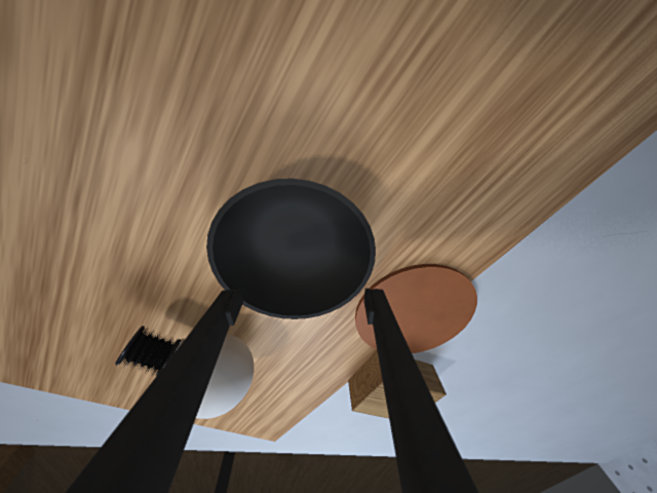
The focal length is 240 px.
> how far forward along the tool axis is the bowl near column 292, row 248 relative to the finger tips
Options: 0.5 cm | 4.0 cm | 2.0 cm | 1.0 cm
4.0 cm
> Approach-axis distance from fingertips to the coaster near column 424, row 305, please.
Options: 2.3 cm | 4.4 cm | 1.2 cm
4.4 cm
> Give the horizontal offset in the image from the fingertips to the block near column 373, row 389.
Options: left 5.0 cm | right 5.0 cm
right 5.0 cm
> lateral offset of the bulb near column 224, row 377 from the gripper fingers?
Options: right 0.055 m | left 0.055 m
left 0.055 m
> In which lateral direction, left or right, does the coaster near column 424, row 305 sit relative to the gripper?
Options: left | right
right
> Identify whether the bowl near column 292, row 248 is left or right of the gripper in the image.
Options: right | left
left
